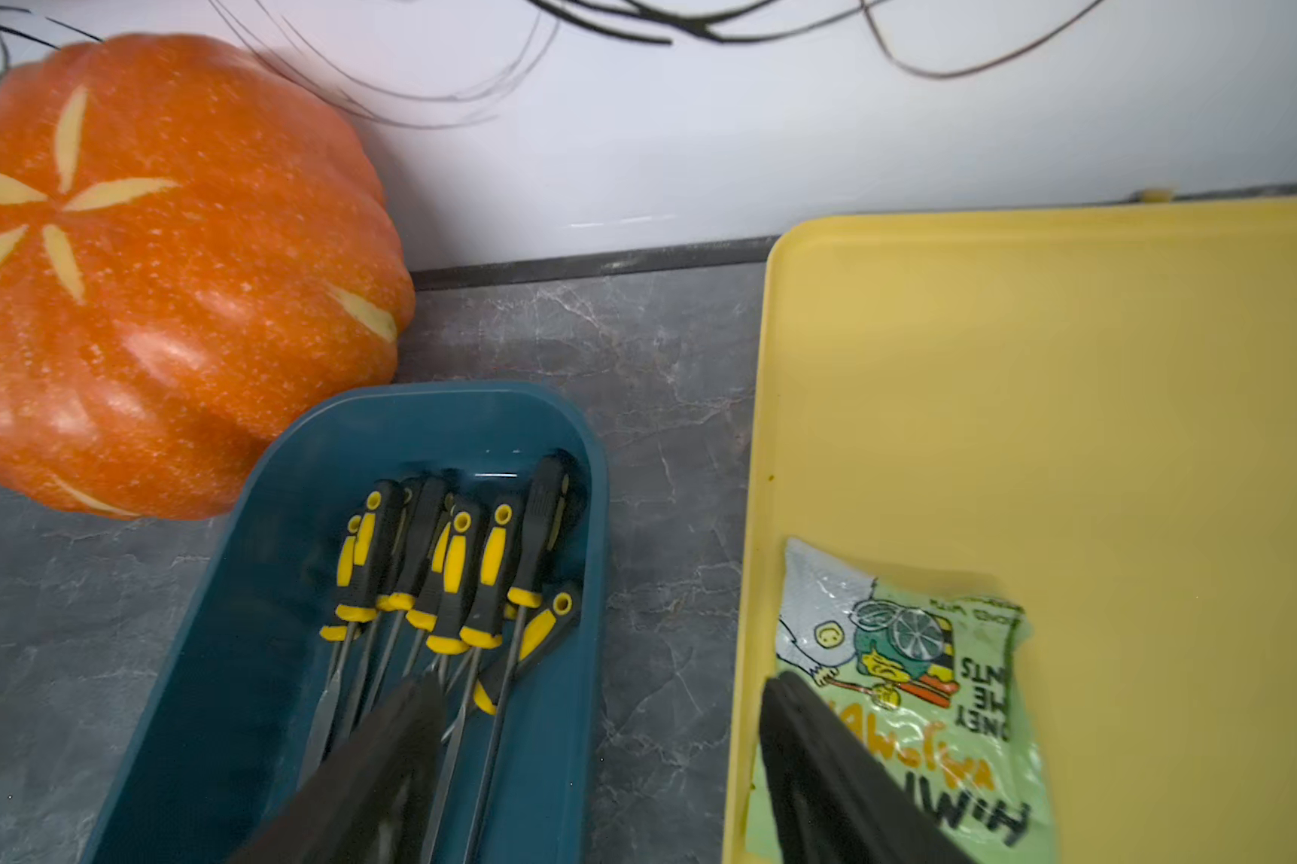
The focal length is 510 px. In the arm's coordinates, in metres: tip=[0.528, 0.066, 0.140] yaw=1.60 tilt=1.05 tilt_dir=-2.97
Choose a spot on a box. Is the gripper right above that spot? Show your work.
Box: at (207, 704)
Going straight down, the gripper lands at: (681, 729)
Gap right in the picture ~ -0.188 m
Gap up in the picture ~ 0.006 m
Picture right, in the arm's axes = (cos(yaw), sin(yaw)) = (cos(1.60), sin(1.60)) = (-0.029, 1.000)
Picture up, in the arm's axes = (-sin(yaw), cos(yaw)) = (-1.000, -0.029)
Move = gap right * picture right + gap up * picture up = -0.188 * (-0.029, 1.000) + 0.006 * (-1.000, -0.029) = (-0.001, -0.188) m
New position = tip + move = (0.528, 0.066) + (-0.001, -0.188) = (0.527, -0.122) m
Length of the move = sqrt((-0.001)**2 + (-0.188)**2) = 0.188 m
Lined up (within 0.02 m)? 0.188 >= 0.02, so no
